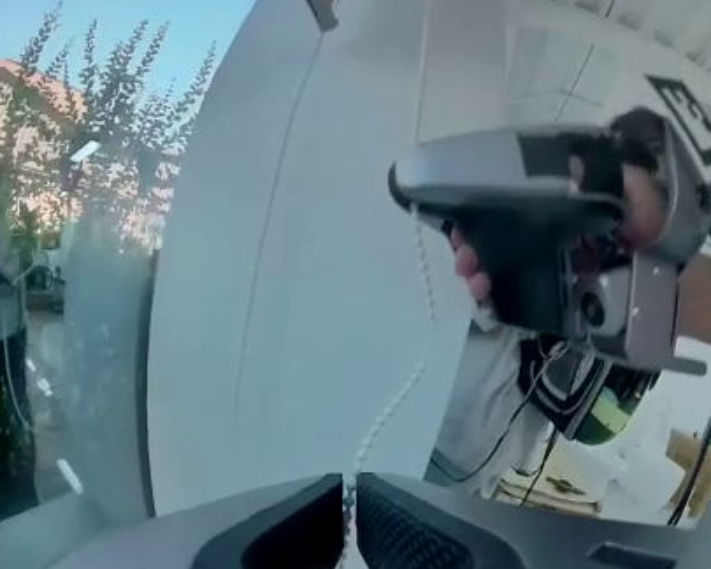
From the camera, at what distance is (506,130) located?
92 mm

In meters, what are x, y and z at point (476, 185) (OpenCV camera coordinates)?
(0.046, -0.039, 0.098)

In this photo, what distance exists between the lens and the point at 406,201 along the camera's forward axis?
11.8 centimetres

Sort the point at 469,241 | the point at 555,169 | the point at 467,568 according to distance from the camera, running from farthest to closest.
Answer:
the point at 469,241
the point at 555,169
the point at 467,568

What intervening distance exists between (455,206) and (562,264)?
0.063 meters

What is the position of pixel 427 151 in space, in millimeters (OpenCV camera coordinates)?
(29, -56, 107)

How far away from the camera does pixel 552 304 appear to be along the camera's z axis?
0.122 meters

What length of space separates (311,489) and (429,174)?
0.128 m

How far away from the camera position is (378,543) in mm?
65

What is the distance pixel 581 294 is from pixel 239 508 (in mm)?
172

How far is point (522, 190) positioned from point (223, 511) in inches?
5.81

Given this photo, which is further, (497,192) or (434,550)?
(497,192)

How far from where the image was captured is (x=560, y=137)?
0.084 metres

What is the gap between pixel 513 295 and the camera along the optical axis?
133 millimetres

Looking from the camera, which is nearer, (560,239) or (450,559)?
(450,559)

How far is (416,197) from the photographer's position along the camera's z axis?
11.3 cm

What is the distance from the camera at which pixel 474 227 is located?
0.417 ft

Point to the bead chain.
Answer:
(425,280)
